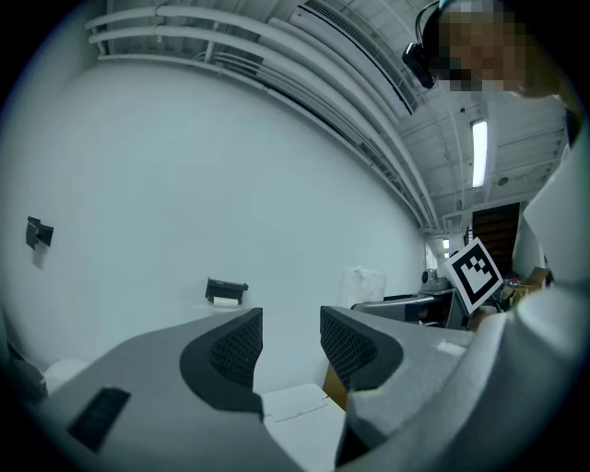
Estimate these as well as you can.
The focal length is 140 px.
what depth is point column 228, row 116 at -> 74.1 cm
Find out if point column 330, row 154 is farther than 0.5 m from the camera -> Yep
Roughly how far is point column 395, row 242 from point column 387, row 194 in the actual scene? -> 76.8 cm
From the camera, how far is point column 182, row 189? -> 56.4 cm
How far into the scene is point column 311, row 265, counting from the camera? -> 91.7 cm
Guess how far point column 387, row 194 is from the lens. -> 193.2 cm
